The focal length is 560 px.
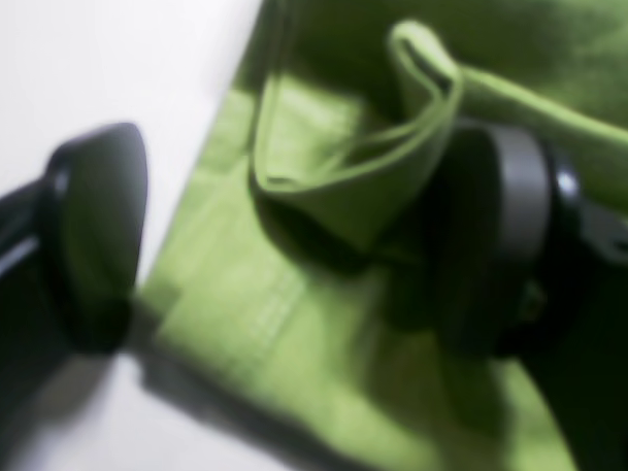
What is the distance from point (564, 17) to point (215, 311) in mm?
89

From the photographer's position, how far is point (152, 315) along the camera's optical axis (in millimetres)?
107

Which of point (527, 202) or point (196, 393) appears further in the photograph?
point (196, 393)

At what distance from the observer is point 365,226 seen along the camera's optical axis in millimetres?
99

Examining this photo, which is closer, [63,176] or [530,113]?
[63,176]

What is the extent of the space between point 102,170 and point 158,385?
1.88 inches

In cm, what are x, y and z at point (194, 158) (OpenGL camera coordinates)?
(-2.5, 1.6, -11.5)

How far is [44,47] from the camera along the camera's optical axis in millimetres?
121

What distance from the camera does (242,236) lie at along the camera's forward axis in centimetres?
10.2

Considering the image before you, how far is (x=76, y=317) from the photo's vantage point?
84mm

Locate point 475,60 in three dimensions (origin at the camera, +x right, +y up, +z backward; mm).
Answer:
(31, 34, -108)

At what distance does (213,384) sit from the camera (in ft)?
0.366

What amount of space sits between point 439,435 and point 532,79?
0.070m

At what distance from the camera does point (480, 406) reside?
10.1 cm

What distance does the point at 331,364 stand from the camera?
0.341 feet

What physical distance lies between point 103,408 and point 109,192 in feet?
0.157

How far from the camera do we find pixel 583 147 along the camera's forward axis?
0.359ft

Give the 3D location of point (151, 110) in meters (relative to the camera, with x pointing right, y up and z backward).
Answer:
(-0.036, 0.027, -0.119)

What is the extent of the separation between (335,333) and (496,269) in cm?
3.4
